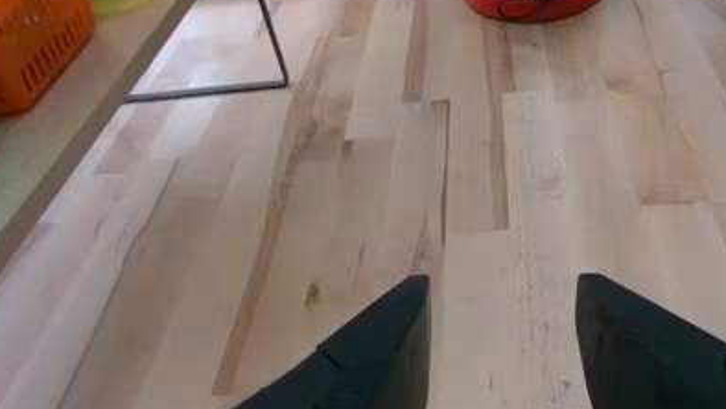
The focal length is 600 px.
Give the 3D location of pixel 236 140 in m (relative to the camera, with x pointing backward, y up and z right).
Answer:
(-0.532, 0.055, -0.106)

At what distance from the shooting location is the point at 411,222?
0.42 m

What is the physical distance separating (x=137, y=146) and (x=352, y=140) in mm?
197

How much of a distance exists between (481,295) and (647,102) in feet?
0.74

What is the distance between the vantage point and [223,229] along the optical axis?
456 millimetres

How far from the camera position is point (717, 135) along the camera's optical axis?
1.331 feet

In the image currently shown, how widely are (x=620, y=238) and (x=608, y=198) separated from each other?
0.121 feet

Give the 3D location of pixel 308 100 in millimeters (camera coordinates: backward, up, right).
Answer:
(-554, 95, -47)

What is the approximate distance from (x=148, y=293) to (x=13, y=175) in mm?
153

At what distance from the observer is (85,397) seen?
0.38 metres

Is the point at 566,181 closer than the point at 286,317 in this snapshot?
No

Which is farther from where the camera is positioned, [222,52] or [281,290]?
[222,52]

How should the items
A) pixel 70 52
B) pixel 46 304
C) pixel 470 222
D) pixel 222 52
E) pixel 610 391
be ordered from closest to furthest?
pixel 610 391 < pixel 70 52 < pixel 470 222 < pixel 46 304 < pixel 222 52

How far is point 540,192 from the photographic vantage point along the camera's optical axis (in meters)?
0.41

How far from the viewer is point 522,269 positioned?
0.37 metres

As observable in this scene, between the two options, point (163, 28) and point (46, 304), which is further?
point (46, 304)

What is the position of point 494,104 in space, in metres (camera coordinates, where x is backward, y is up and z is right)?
(-0.490, 0.084, 0.111)

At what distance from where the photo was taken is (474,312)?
1.157 feet

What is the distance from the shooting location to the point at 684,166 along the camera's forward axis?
0.39 m

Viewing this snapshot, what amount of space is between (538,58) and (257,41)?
0.30m

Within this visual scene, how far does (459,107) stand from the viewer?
49.6cm

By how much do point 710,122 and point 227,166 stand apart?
383mm

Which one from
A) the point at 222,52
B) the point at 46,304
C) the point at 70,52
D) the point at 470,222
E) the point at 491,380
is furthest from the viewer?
the point at 222,52
